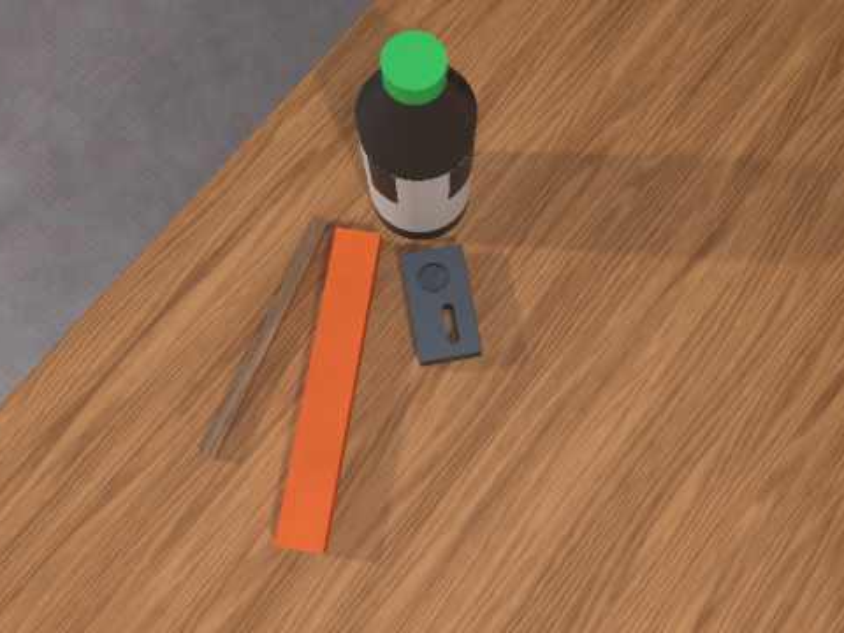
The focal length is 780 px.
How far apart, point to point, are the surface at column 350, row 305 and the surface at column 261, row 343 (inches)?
~2 inches.
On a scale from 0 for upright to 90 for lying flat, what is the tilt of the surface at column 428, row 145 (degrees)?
~31 deg.
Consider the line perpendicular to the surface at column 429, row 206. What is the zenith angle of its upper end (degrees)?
~90 deg.
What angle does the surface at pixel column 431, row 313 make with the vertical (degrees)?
~90 deg.
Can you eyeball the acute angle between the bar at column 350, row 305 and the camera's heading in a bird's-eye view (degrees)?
~13 deg.
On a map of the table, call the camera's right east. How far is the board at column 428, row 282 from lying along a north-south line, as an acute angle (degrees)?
~6 deg.
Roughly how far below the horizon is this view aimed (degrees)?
~76 deg.
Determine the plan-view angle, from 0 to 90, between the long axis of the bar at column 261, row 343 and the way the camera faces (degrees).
~27 deg.
